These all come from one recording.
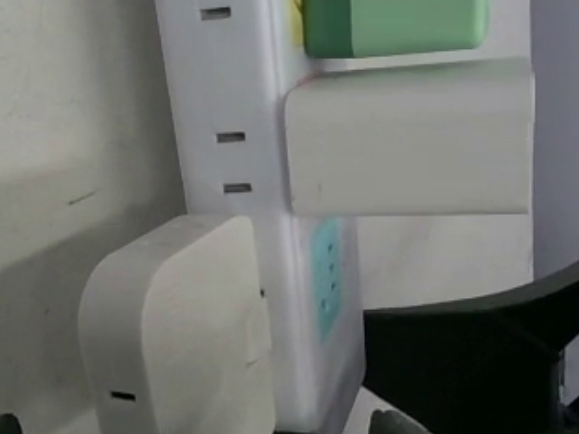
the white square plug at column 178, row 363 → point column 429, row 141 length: 75 mm.
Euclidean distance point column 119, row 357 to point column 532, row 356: 173 mm.
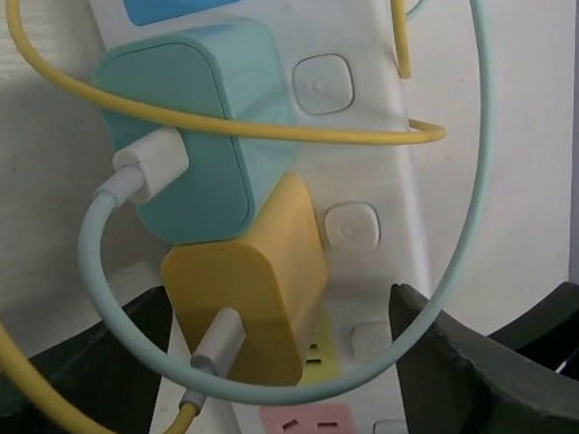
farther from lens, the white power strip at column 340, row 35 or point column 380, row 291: Point column 380, row 291.
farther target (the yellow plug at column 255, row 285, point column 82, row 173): Point column 82, row 173.
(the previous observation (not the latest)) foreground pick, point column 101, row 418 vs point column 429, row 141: Point column 101, row 418.
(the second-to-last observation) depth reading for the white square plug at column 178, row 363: 144 mm.
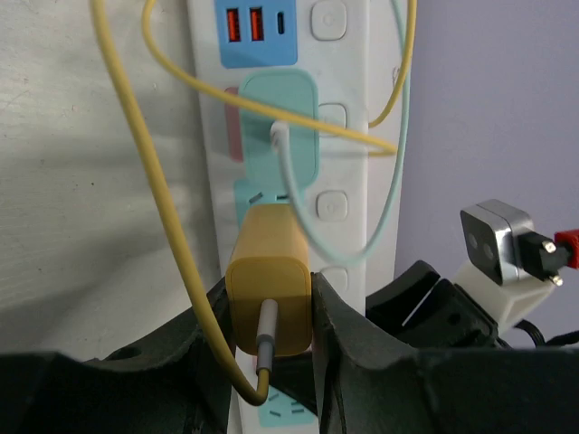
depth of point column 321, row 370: 112 mm.
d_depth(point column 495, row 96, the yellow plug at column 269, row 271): 444 mm.
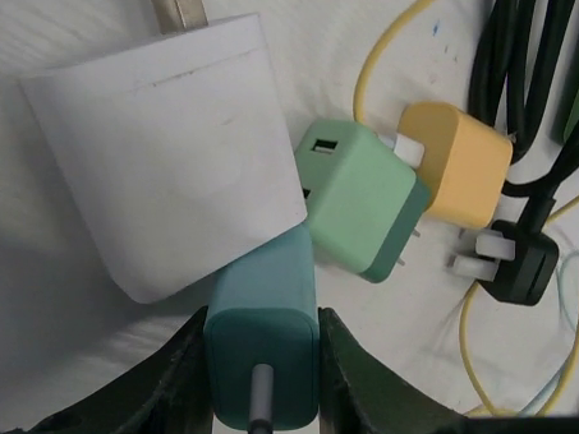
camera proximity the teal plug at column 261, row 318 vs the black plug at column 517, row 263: The teal plug.
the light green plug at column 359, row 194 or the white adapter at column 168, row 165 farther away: The light green plug.
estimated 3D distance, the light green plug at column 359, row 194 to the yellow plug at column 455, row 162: 47 mm.
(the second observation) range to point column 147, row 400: 125 mm.
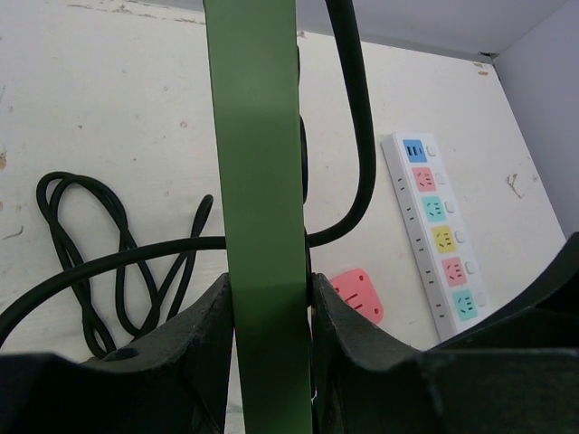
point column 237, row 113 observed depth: 113 mm.
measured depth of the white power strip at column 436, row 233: 449 mm.
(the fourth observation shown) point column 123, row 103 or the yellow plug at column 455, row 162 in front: Point column 123, row 103.
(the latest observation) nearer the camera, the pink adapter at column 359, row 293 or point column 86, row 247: Point column 86, row 247.
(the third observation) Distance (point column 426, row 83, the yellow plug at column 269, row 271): 594 mm.
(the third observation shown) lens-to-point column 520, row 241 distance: 190 mm.
